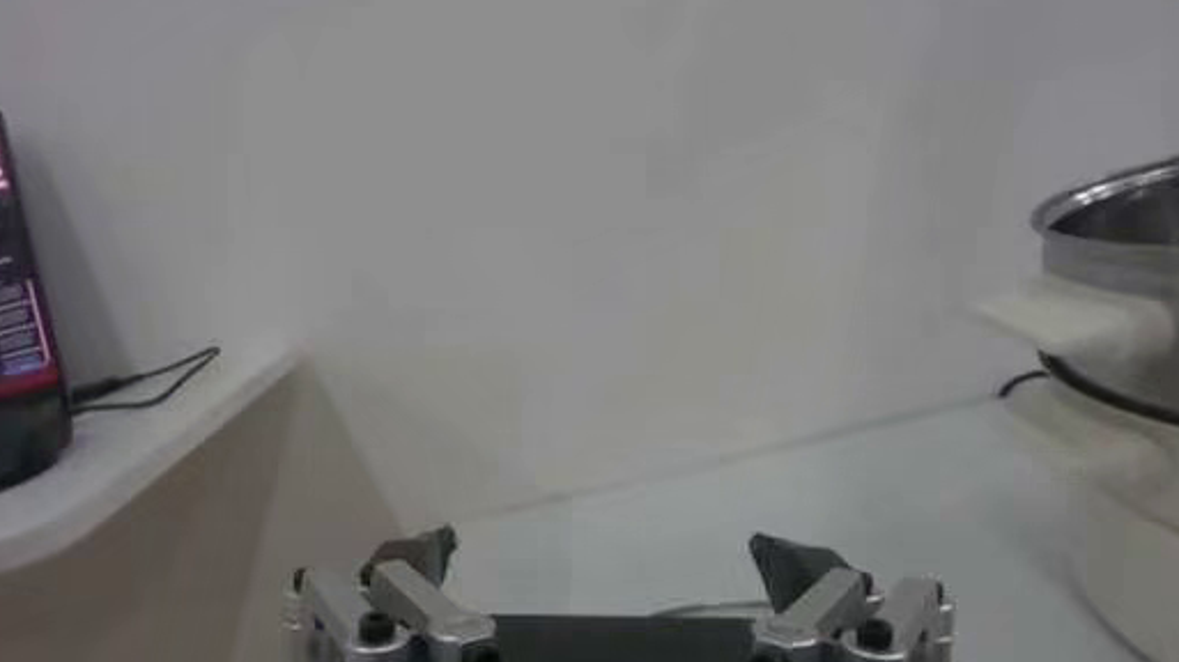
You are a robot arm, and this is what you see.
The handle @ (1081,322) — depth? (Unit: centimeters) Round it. 32 centimeters
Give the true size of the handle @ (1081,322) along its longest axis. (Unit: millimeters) 82 millimeters
